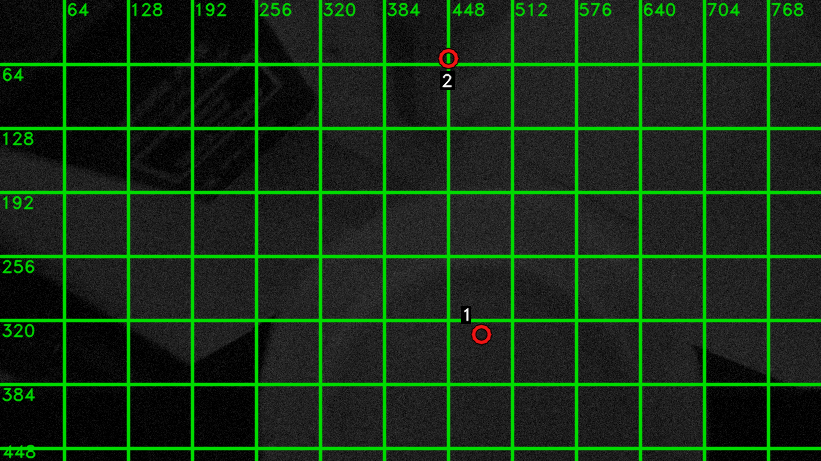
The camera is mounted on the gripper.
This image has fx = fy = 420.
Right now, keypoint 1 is 0.043 m from the gripper tips.
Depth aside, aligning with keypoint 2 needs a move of 0.001 m to the left and 0.059 m up.
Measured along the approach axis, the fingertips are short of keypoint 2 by 0.010 m.
